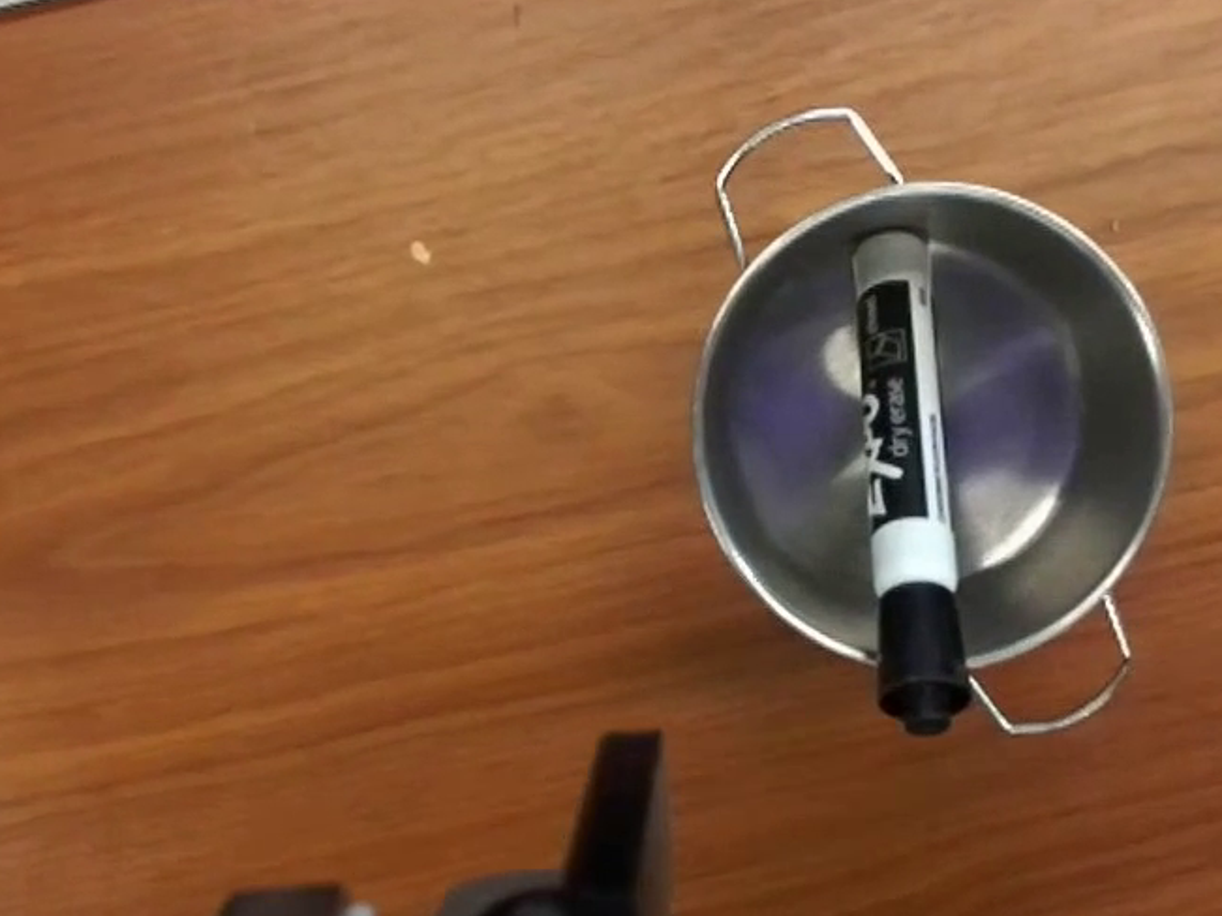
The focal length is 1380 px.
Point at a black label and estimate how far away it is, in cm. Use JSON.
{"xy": [885, 306], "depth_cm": 30.1}
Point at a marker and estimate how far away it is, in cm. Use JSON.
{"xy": [926, 682], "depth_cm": 27.4}
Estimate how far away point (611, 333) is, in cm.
33.3
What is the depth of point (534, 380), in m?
0.34
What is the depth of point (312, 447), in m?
0.34
